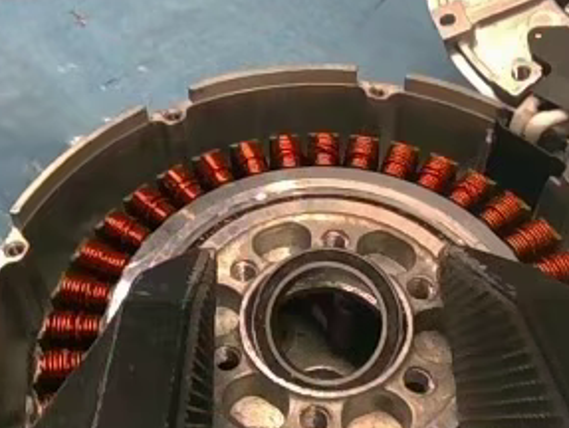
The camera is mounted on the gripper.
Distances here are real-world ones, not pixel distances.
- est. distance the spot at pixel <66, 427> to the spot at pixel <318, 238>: 2.0 inches.
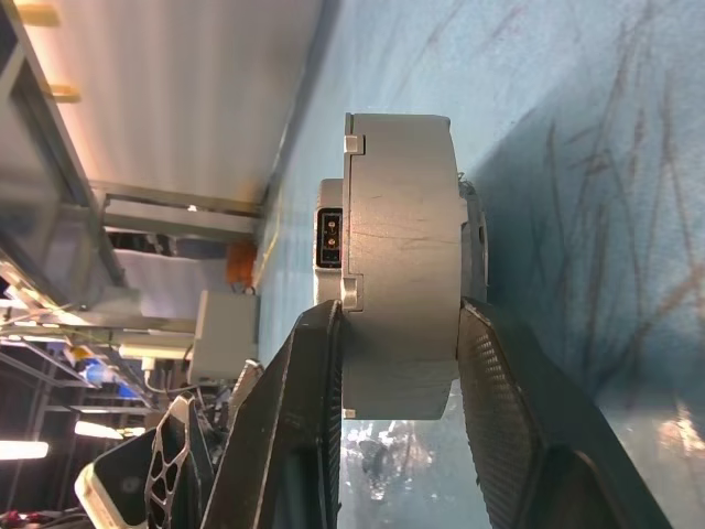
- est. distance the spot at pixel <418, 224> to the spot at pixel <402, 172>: 0.6 inches.
